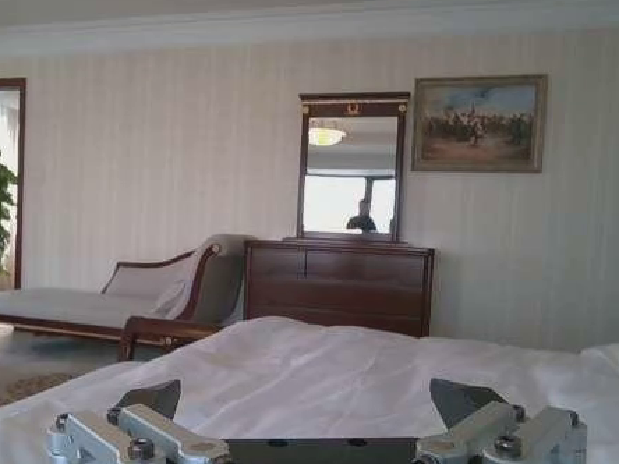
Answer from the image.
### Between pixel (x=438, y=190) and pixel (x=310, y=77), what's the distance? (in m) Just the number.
1.169

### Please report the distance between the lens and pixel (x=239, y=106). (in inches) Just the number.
155.9

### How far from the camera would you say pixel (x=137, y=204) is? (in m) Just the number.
4.117

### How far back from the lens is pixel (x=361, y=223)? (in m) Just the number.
3.745

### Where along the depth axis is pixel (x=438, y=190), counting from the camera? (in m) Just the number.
3.672

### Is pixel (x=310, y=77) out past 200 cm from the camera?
Yes

